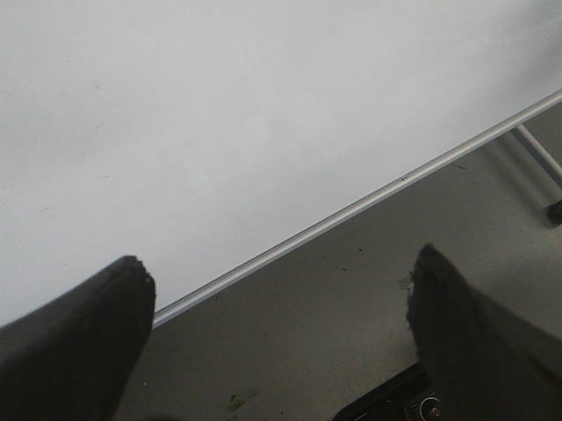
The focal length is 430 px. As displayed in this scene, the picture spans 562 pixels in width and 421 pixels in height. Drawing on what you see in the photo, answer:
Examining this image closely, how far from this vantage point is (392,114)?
1.372ft

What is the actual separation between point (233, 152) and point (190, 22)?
10.9 centimetres

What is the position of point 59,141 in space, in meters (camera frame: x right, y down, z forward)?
(-0.152, -0.034, 0.297)

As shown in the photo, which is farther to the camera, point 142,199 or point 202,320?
point 202,320

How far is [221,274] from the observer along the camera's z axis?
1.421 ft

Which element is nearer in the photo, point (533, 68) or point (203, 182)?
point (203, 182)

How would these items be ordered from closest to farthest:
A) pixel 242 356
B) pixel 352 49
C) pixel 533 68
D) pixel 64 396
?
pixel 64 396
pixel 352 49
pixel 533 68
pixel 242 356

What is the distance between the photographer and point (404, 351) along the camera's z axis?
1.033 m

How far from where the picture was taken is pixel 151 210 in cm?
35.7

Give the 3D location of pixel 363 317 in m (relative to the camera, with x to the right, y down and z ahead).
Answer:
(0.203, 0.313, 1.065)

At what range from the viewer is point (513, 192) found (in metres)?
1.189

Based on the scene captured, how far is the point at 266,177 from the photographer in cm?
39.2

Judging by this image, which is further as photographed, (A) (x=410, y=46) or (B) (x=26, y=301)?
(A) (x=410, y=46)

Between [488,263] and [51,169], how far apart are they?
1.083 meters

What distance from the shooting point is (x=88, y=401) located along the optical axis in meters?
0.084

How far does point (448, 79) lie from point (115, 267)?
40.3 cm

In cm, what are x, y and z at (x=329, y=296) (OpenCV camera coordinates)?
(12.1, 26.7, 108.6)

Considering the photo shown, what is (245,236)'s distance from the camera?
419 mm

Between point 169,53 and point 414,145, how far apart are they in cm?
27.3

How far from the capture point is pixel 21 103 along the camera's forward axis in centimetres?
27.5

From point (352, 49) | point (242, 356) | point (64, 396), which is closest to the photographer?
point (64, 396)

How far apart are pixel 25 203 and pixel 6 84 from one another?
0.087 meters

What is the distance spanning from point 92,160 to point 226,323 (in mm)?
829
